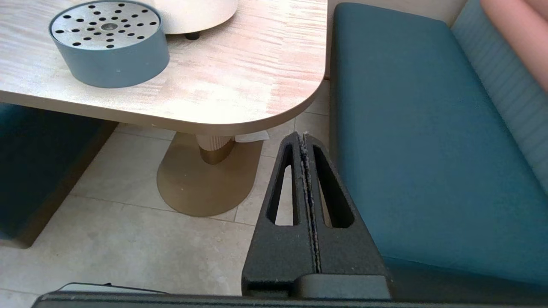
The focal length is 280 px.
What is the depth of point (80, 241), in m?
0.91
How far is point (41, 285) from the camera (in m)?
0.82
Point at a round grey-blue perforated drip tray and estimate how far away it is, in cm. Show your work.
Pixel: (107, 33)
Opposite edges: (62, 54), (162, 32)
Size in pixels = sqrt((162 - 62)**2 + (54 - 32)**2) = 102 px
True size ~ 11.0 cm
Depth = focal length * true size / size in pixels = 280 * 11.0 / 102 = 30.2 cm
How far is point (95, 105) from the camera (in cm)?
30.3
